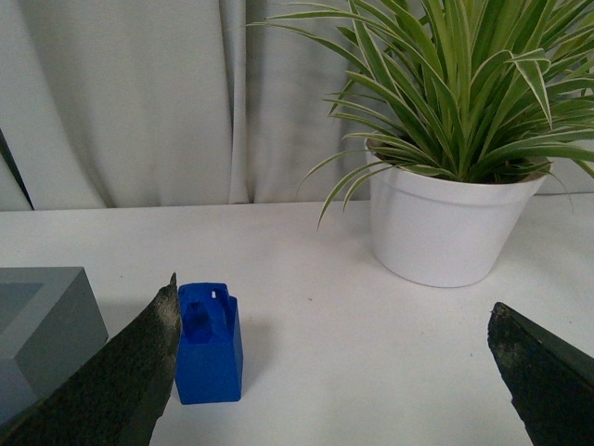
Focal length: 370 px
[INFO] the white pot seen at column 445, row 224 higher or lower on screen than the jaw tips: higher
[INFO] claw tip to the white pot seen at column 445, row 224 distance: 29 cm
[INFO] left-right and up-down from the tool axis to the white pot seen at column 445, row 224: 13 cm to the right / 11 cm down
